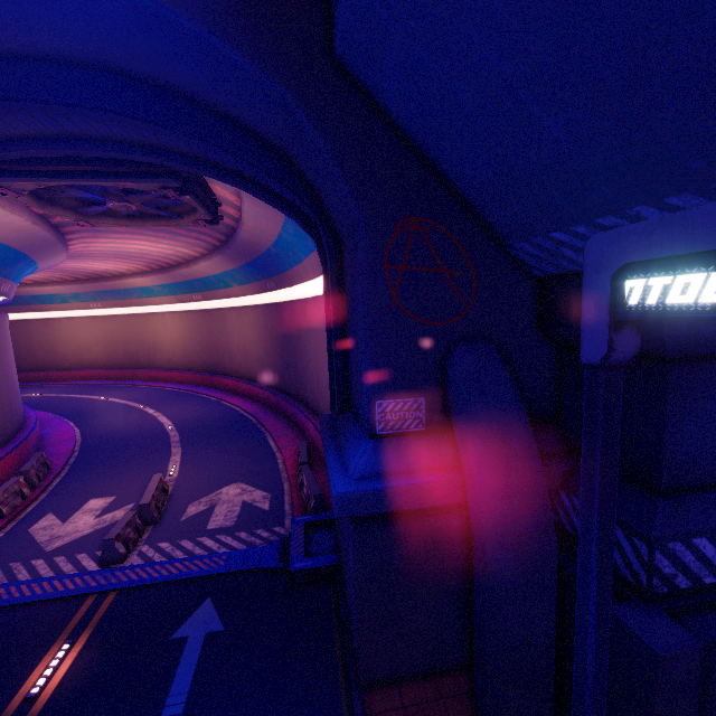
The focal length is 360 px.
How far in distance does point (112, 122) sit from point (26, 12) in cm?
189

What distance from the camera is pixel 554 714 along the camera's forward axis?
5.84 meters

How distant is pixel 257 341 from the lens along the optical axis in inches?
1123

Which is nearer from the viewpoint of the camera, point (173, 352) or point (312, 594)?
point (312, 594)

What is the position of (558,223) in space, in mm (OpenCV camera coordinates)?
(2748, -1845, 4898)

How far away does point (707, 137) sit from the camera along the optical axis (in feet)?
9.55

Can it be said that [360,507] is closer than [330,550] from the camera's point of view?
Yes

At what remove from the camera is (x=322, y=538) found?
10789 mm

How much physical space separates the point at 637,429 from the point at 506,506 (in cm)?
221

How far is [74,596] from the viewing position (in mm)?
9188

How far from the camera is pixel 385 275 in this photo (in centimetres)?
605

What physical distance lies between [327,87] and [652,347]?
5.99m

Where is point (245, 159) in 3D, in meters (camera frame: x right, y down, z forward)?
(-2.46, -4.34, 7.82)

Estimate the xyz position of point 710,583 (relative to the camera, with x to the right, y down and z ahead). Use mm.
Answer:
(4868, 3109, 4938)

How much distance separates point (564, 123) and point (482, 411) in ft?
12.6

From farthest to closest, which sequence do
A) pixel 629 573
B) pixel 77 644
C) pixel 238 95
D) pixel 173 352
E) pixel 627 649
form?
pixel 173 352, pixel 77 644, pixel 238 95, pixel 629 573, pixel 627 649

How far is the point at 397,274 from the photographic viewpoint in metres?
6.08

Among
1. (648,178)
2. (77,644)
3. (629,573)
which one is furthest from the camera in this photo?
(77,644)

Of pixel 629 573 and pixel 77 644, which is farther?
pixel 77 644

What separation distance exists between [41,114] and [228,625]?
12.2 meters

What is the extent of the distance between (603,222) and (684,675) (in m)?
5.43

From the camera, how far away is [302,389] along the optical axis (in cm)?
2189

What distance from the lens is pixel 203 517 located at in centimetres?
1261
